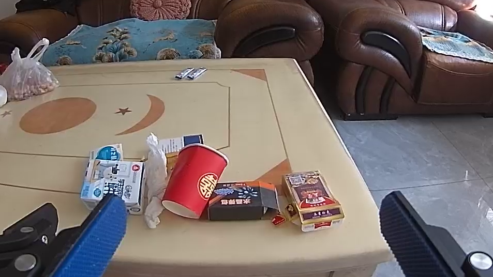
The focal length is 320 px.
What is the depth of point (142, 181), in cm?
41.2
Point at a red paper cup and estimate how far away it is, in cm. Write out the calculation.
Pixel: (197, 171)
Endpoints: (172, 170), (213, 190)
Span in the image = sqrt((213 - 172)^2 + (190 - 170)^2) = 46 px
Actual span ≈ 6.0 cm
Distance from the camera = focal length * actual span / span in the image = 320 * 6.0 / 46 = 41.7 cm
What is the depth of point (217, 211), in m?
0.401
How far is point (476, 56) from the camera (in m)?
1.434
